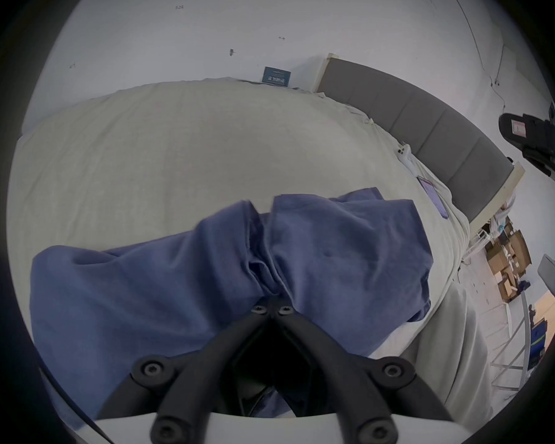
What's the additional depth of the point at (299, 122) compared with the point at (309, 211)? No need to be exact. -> Approx. 23 cm.
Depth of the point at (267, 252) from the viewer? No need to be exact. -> Approx. 12 cm.
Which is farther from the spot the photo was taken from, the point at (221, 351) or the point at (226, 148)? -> The point at (226, 148).
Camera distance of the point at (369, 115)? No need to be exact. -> Approx. 64 cm.
